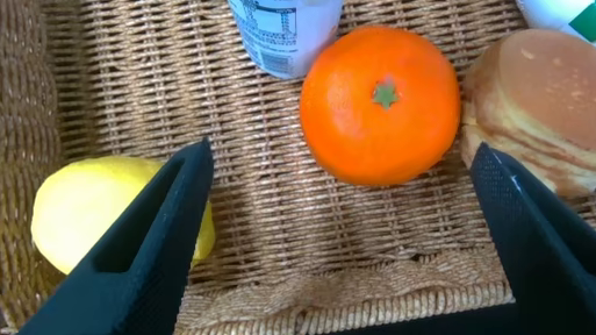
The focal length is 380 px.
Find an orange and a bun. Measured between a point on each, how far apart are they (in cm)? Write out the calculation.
Orange: at (381, 92), depth ≈ 16.1 cm
Bun: at (557, 109), depth ≈ 15.2 cm
Difference in the image plane ≈ 7.0 cm
Depth difference = 16.1 - 15.2 = 0.9 cm
Total distance = sqrt(difference in the image plane^2 + depth difference^2) = sqrt(7.0^2 + 0.9^2) = 7.1 cm
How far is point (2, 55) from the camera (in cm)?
17.7
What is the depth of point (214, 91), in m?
0.22
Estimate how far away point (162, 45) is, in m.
0.22
